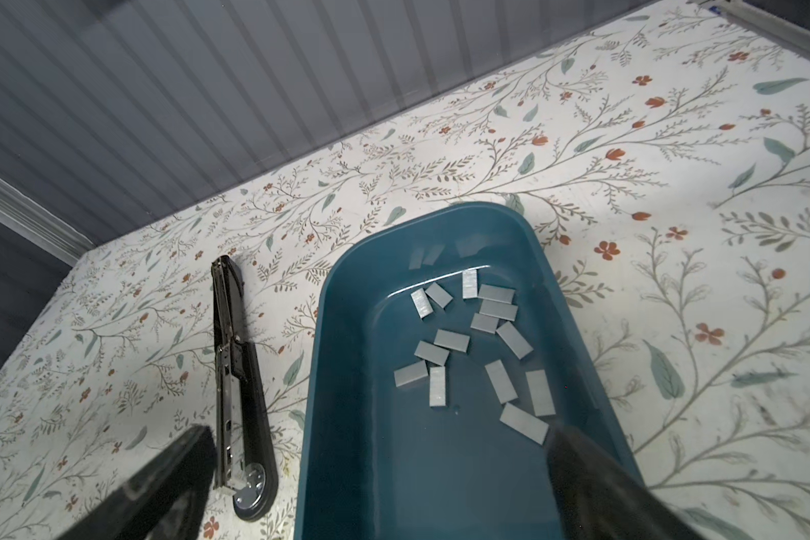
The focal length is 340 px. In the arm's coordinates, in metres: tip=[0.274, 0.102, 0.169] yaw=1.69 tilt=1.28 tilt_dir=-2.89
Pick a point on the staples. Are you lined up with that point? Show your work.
Staples: pixel (452, 339)
Spot straight below the gripper: (489, 530)
Gap right in the picture ≈ -0.002 m
Gap up in the picture ≈ 0.111 m
Picture right, in the arm's axes = (cos(yaw), sin(yaw)) = (cos(1.69), sin(1.69)) = (-0.119, 0.993)
Picture up, in the arm's axes = (-sin(yaw), cos(yaw)) = (-0.993, -0.119)
Move = gap right × picture right + gap up × picture up = -0.002 × (-0.119, 0.993) + 0.111 × (-0.993, -0.119) = (-0.110, -0.015) m
Target = tip + move = (0.274, 0.102) + (-0.110, -0.015) = (0.164, 0.087) m
Length of the move = √((-0.110)² + (-0.015)²) = 0.111 m
Lined up (within 0.02 m)? 0.111 ≥ 0.02, so no
